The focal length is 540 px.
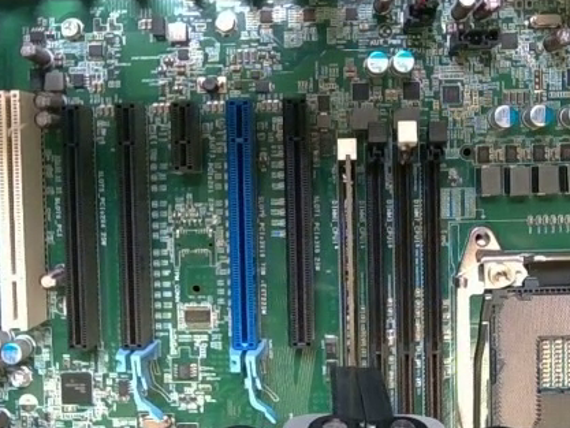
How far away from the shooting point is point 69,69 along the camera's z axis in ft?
0.673

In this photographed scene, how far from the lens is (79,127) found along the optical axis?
19.6cm

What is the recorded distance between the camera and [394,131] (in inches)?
7.63

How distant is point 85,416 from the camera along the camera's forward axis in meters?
0.215

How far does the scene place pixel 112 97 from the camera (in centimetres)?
20.5

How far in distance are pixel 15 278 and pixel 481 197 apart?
0.171m

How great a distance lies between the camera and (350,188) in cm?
19.5

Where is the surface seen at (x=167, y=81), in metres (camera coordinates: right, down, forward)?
(-0.044, -0.050, 0.203)

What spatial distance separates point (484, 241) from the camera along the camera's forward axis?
0.198 meters

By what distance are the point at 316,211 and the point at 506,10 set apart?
103mm

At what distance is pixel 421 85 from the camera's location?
0.195 m

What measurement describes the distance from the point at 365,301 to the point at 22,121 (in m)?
0.140

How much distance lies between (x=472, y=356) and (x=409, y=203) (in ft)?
0.203

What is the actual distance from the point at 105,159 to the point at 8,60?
53mm

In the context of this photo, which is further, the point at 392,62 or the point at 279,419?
the point at 279,419

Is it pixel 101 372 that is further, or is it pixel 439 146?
pixel 101 372

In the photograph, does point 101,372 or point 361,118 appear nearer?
point 361,118

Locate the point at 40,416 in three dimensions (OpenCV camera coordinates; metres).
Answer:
(-0.094, 0.078, 0.216)

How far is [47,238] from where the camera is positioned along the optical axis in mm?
210

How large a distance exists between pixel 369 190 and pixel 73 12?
131mm

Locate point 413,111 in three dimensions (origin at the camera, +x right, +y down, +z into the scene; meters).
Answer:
(0.047, -0.037, 0.191)
